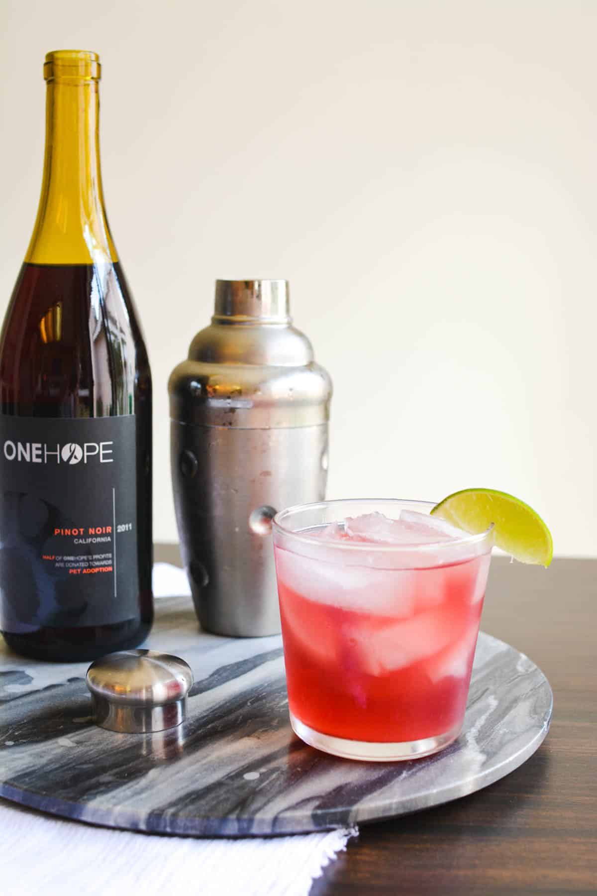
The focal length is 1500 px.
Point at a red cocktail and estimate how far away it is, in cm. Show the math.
Location: (378, 624)
Endpoints: (370, 501), (387, 759)
Size in pixels = √((387 − 370)² + (759 − 501)²) = 259 px
Physical size ≈ 10.5 cm
Depth = focal length × physical size ÷ size in pixels = 1500 × 10.5 ÷ 259 = 60.8 cm
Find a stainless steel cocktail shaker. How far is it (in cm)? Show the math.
Location: (244, 452)
Endpoints: (227, 634), (262, 280)
Size in pixels = √((262 − 227)² + (634 − 280)²) = 356 px
Physical size ≈ 17.9 cm
Depth = focal length × physical size ÷ size in pixels = 1500 × 17.9 ÷ 356 = 75.4 cm
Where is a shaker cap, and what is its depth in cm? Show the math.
Location: (139, 691)
Endpoints: (90, 691), (190, 688)
Size in pixels = √((190 − 90)² + (691 − 688)²) = 100 px
Physical size ≈ 4.2 cm
Depth = focal length × physical size ÷ size in pixels = 1500 × 4.2 ÷ 100 = 63.0 cm
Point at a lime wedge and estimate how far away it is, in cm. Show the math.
Location: (504, 519)
Endpoints: (444, 498), (552, 547)
Size in pixels = √((552 − 444)² + (547 − 498)²) = 119 px
Physical size ≈ 5.2 cm
Depth = focal length × physical size ÷ size in pixels = 1500 × 5.2 ÷ 119 = 65.5 cm
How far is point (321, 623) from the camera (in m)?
0.612
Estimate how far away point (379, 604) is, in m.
0.603
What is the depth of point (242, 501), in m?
0.746
